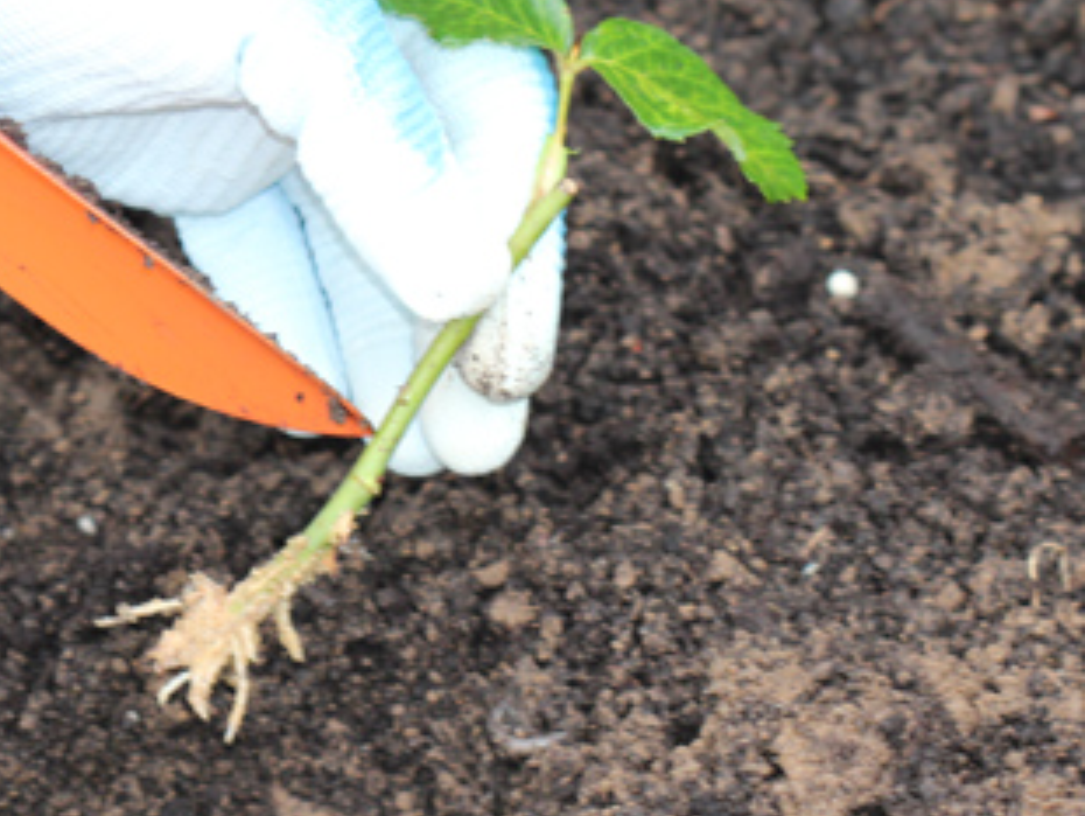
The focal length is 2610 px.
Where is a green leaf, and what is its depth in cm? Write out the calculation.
Pixel: (691, 103)
Endpoints: (589, 33), (806, 190)
Size in pixels = √((806 − 589)² + (190 − 33)²) = 268 px
True size ≈ 4.9 cm
Distance = focal length × true size / size in pixels = 2610 × 4.9 / 268 = 47.7 cm
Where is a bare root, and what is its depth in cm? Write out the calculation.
Pixel: (229, 628)
Endpoints: (159, 691), (344, 534)
Size in pixels = √((344 − 159)² + (691 − 534)²) = 243 px
True size ≈ 4.5 cm
Distance = focal length × true size / size in pixels = 2610 × 4.5 / 243 = 48.3 cm
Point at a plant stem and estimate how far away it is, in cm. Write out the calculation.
Pixel: (414, 386)
Endpoints: (253, 618), (582, 64)
Size in pixels = √((582 − 253)² + (618 − 64)²) = 644 px
True size ≈ 12.0 cm
Distance = focal length × true size / size in pixels = 2610 × 12.0 / 644 = 48.6 cm
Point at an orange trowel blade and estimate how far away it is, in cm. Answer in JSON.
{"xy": [5, 208], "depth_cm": 49.8}
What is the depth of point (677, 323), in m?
0.554
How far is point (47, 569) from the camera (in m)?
0.529
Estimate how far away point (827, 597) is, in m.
0.510
